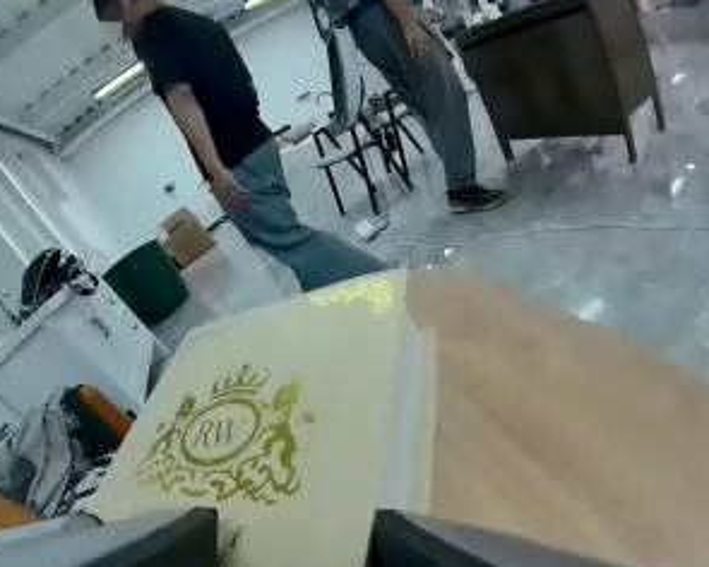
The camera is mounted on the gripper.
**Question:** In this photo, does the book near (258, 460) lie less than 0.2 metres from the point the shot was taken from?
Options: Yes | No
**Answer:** Yes

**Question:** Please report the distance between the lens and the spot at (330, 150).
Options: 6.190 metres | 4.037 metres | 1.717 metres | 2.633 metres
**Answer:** 2.633 metres

